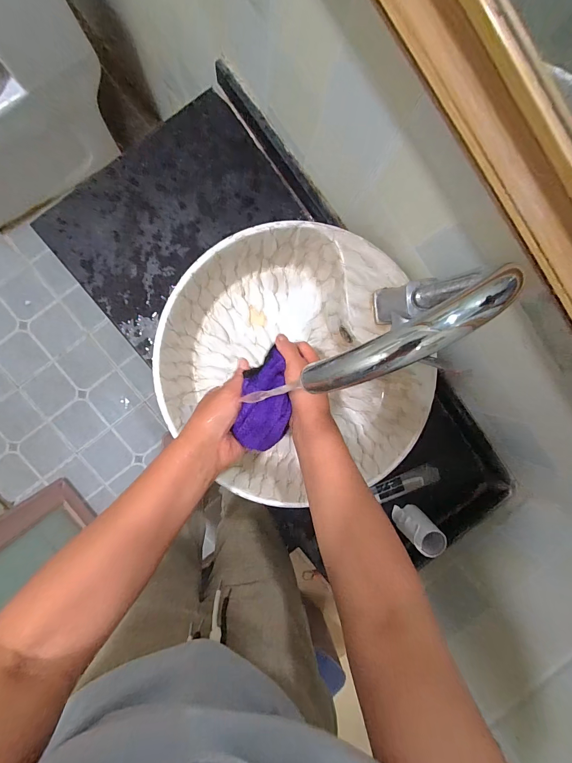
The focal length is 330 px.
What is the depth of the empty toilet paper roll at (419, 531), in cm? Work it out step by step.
Endpoints: (394, 505), (441, 554)
Physical size ~ 12.6 cm
Size in the image = sqrt((441 - 394)**2 + (554 - 505)**2) = 68 px
Depth = focal length * physical size / size in the image = 330 * 12.6 / 68 = 61.1 cm
